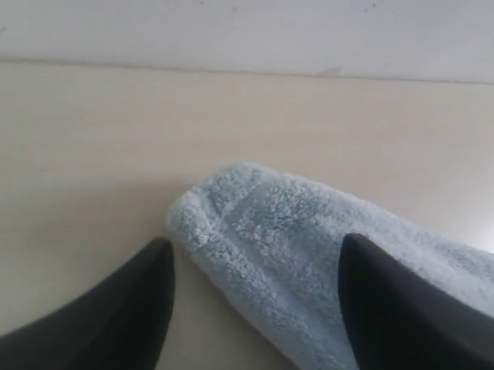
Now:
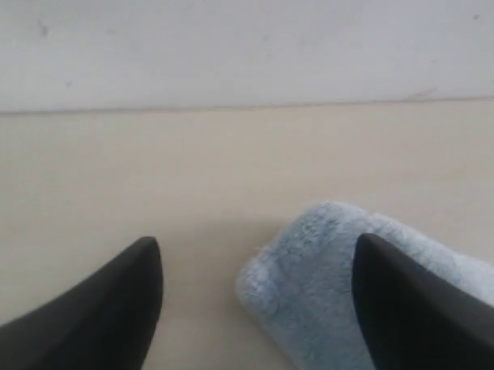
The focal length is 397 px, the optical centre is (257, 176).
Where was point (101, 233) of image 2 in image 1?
[55, 176]
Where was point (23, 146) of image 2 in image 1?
out of view
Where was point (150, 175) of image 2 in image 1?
[100, 124]
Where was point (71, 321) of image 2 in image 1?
on the gripper
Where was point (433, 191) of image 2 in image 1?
[350, 152]
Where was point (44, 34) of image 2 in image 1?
out of view
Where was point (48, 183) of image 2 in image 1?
out of view
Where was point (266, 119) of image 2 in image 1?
[207, 81]
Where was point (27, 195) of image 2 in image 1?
out of view
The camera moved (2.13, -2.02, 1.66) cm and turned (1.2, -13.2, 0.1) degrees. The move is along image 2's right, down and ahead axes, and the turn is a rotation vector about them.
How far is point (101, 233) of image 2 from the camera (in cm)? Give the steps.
Match in image 1: (55, 176)
Lens distortion: small
Corrected for the turn = (55, 176) rotated by (-1.2, 13.2, -0.1) degrees = (160, 184)
Parallax in x = 160 − 101 = 59 px
Pixels from centre = 160 − 257 = -97 px
Depth = (focal length × move right − pixels from centre × move ahead) ÷ parallax = (397 × 2.13 − (-97) × 1.66) ÷ 59 = (845.61 − (-161.02)) ÷ 59 = 1006.63 ÷ 59 = 17.1 cm
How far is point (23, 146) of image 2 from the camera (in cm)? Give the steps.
Match in image 1: out of view, so can't triangulate
Depth ≈ 18.0 cm
